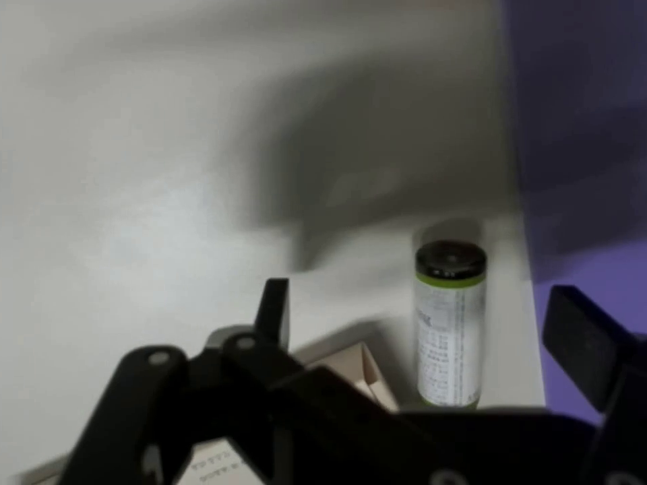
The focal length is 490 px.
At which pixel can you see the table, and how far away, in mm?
(163,168), 168 mm

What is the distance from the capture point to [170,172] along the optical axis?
169 millimetres

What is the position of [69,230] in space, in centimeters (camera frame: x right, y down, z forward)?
(-9.1, -0.4, 17.7)

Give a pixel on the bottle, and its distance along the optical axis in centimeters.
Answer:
(449, 331), 16.8 centimeters

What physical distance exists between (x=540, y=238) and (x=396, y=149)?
63mm

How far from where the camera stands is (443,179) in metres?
0.170

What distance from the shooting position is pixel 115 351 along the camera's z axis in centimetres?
19.9

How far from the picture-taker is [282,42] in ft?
0.499

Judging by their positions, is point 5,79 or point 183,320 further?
point 183,320

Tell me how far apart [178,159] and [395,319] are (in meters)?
0.100

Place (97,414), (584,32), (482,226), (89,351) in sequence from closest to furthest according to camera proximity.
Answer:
(97,414) < (584,32) < (482,226) < (89,351)

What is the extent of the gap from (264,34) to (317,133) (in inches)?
1.34

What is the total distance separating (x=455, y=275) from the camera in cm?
16.2

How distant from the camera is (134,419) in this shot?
0.296ft

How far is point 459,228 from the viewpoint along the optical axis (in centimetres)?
17.8

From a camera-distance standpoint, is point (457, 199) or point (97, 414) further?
point (457, 199)

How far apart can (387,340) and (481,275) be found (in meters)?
0.052

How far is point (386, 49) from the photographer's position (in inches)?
6.02

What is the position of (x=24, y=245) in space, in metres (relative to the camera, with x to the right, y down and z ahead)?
(-0.108, 0.001, 0.180)
